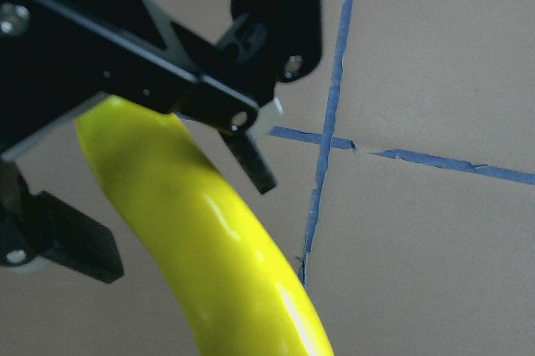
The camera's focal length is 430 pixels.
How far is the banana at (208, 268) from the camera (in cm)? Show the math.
Physical size ≈ 3.4 cm
Edges: (170, 288), (270, 236)
Size in the image = √((270 - 170)² + (288 - 236)²) = 113 px
Depth = focal length × physical size / size in the image = 430 × 3.4 / 113 = 12.9 cm
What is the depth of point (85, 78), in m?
0.088
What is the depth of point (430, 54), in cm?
40.5
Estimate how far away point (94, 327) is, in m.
0.324
